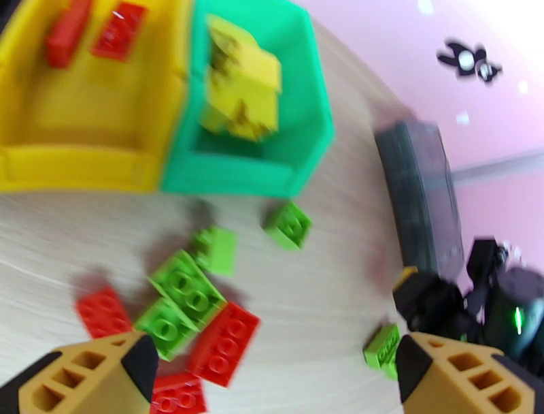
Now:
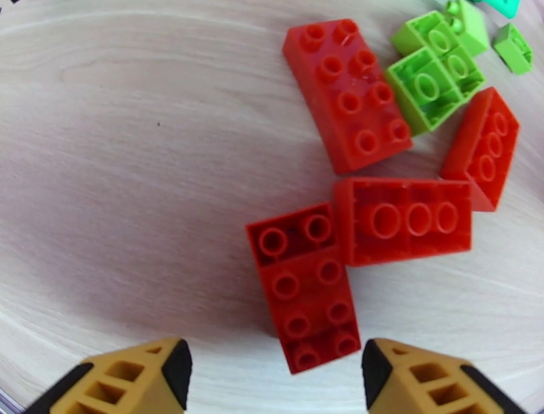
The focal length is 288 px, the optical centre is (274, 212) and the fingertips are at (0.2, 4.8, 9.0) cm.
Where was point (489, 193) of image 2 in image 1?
[221, 378]
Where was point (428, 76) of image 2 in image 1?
[164, 320]
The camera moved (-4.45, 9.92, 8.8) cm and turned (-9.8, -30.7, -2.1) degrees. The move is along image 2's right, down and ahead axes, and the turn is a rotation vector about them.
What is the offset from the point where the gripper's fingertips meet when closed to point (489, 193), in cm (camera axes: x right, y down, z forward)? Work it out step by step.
Same point in image 1: (221, 378)
Lens distortion: too large to triangulate
Estimated depth ≈ 11.0 cm
Right of the camera ≈ 10.6 cm
Down from the camera ≈ -1.0 cm
From the fingertips = (right, down, depth) - fingertips = (10.6, -1.0, 11.0) - (0.2, 4.8, 9.0) = (10.4, -5.8, 2.0) cm
Is that point where the fingertips would close? no
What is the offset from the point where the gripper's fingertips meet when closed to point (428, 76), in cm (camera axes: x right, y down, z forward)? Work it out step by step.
Same point in image 1: (164, 320)
Lens distortion: too large to triangulate
Estimated depth ≈ 10.2 cm
Right of the camera ≈ 6.9 cm
Down from the camera ≈ -6.0 cm
From the fingertips = (right, down, depth) - fingertips = (6.9, -6.0, 10.2) - (0.2, 4.8, 9.0) = (6.7, -10.8, 1.2) cm
Is that point where the fingertips would close? no
